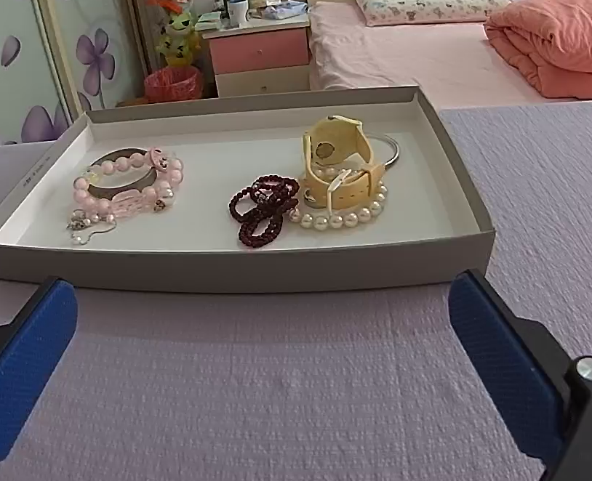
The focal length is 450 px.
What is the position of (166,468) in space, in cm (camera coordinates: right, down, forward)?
(-5.4, 10.4, 17.5)

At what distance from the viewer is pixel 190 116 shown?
0.399 meters

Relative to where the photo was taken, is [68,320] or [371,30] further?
[371,30]

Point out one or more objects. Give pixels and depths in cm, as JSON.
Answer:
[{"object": "bed", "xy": [478, 41], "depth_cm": 140.3}, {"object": "shallow grey tray", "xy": [235, 275], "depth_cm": 23.9}, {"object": "lilac tablecloth", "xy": [265, 438], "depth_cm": 18.7}]

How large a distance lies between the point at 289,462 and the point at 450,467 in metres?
0.068

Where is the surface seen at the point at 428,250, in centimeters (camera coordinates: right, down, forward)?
(6.8, 0.7, 22.5)

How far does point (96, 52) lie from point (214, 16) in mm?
572

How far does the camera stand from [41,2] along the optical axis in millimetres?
1158

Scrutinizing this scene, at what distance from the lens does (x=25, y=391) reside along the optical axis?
79mm

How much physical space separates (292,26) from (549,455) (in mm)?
1927

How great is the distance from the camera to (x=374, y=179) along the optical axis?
294 millimetres

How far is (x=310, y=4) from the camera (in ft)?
6.230

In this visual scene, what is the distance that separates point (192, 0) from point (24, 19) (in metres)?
1.046

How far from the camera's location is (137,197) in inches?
12.60

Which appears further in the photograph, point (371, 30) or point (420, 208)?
point (371, 30)

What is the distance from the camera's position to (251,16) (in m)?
1.816

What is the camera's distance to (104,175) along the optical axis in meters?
0.341

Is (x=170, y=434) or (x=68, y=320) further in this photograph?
(x=170, y=434)
